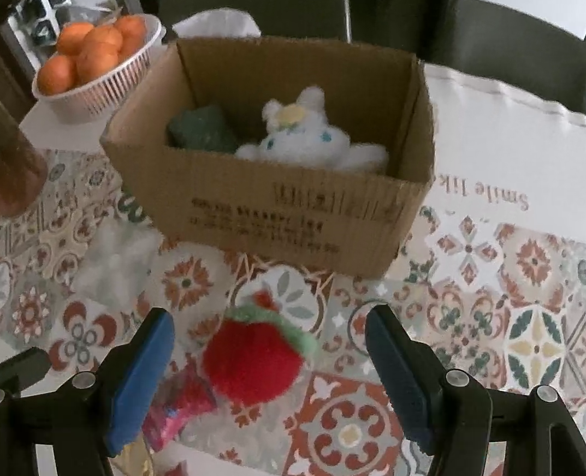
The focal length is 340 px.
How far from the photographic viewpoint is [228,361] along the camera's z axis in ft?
0.737

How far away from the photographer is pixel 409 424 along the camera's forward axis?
0.077 metres

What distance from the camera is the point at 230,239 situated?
0.304m

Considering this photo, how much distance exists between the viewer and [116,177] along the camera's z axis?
1.277 feet

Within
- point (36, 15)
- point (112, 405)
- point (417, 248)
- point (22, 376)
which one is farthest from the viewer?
point (36, 15)

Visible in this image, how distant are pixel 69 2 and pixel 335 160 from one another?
73.35 inches

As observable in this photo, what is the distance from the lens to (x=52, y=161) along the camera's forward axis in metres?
0.418

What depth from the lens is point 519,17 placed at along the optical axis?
1.375ft

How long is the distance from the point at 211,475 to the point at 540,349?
1.111 feet

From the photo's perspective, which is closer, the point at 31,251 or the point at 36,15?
the point at 31,251

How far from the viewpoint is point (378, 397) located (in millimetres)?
262

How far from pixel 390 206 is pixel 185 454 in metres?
0.262

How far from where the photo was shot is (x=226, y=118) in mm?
357

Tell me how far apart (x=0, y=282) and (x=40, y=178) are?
165mm

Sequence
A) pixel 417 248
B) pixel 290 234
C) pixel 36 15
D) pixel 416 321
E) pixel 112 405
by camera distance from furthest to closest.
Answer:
pixel 36 15 → pixel 417 248 → pixel 416 321 → pixel 290 234 → pixel 112 405

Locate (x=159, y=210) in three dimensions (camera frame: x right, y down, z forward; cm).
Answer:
(-12.0, -2.4, 28.6)

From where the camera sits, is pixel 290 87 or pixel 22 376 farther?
pixel 290 87

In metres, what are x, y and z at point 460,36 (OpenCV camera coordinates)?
(0.303, -0.347, 0.460)

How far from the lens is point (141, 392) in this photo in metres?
0.081

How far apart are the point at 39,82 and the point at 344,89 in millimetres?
453

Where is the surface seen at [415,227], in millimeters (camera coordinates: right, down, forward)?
(129, -10, 338)

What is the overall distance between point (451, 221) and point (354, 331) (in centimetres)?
16.3

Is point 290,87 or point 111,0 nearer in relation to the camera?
point 290,87
